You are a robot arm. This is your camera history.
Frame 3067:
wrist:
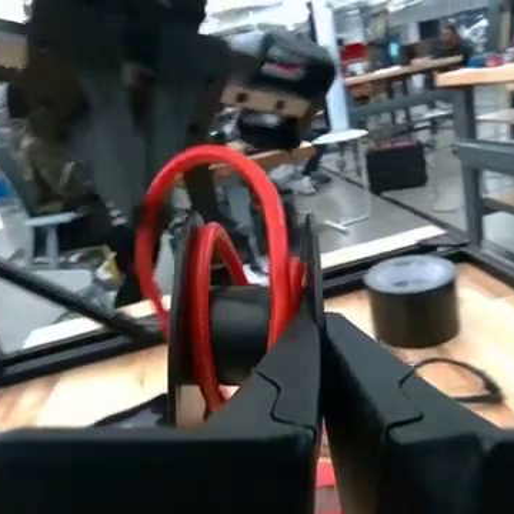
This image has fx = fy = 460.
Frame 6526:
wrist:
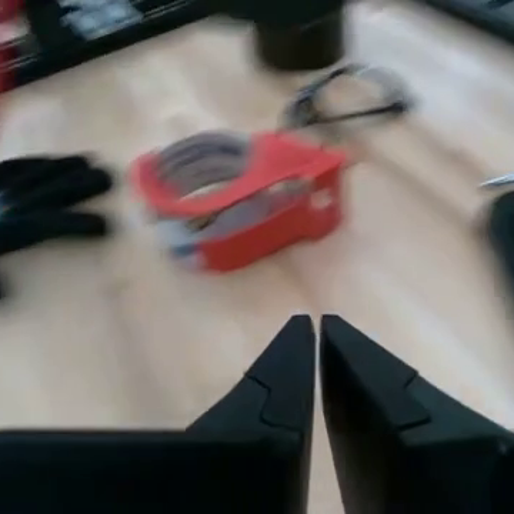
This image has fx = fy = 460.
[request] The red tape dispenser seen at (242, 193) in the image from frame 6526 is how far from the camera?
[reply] I'd say 10.7 in.
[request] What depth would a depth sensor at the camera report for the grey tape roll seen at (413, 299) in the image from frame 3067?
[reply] Looks like 20.0 in.
